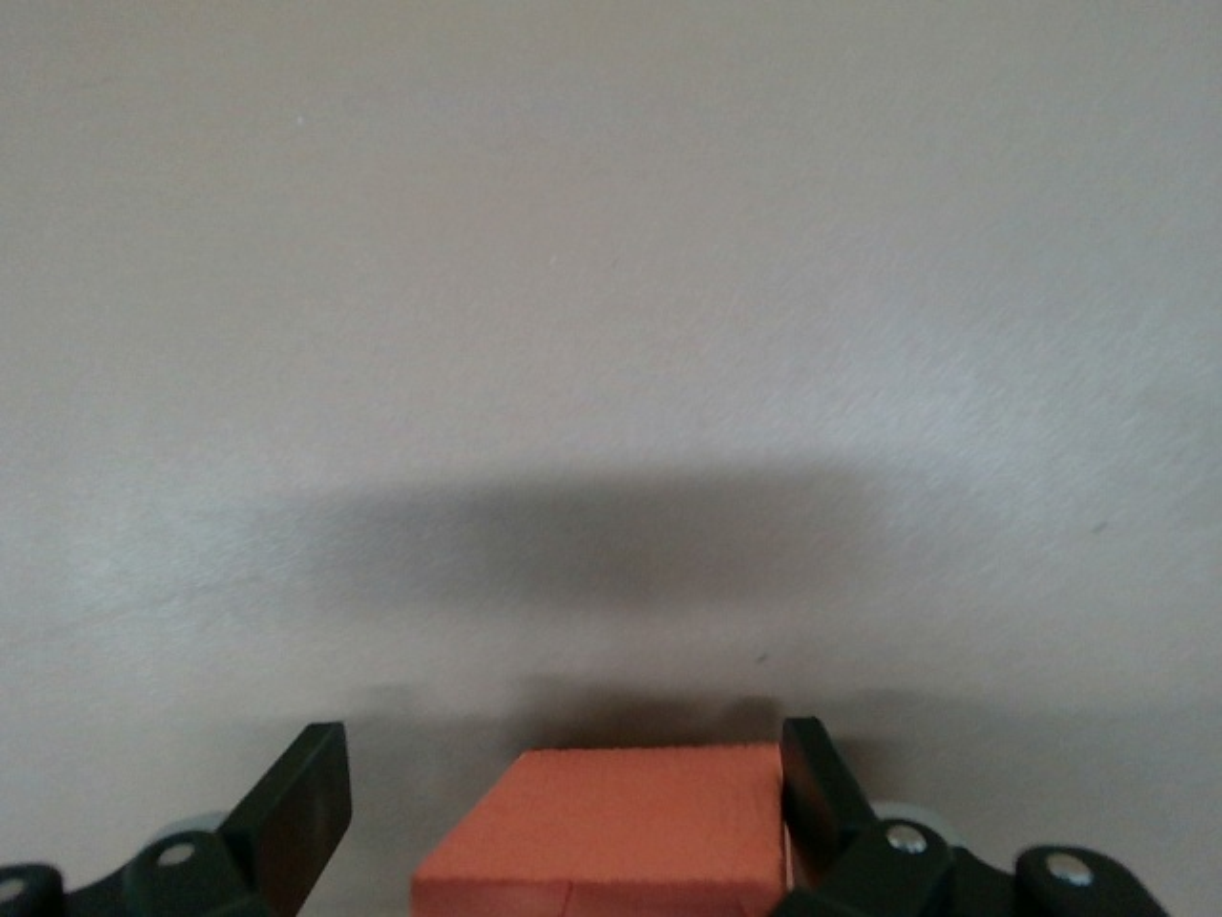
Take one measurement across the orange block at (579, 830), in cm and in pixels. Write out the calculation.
Physical size: about 5.8 cm
Edges: (451, 830), (783, 830)
Size in pixels = 783 - 451 = 332 px
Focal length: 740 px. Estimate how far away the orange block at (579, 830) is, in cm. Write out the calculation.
Depth = focal length * physical size / size in pixels = 740 * 5.8 / 332 = 12.9 cm
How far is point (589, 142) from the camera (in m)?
0.174
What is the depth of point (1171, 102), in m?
0.147
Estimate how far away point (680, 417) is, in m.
0.166
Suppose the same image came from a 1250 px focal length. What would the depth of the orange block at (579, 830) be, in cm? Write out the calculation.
Depth = focal length * physical size / size in pixels = 1250 * 5.8 / 332 = 21.8 cm
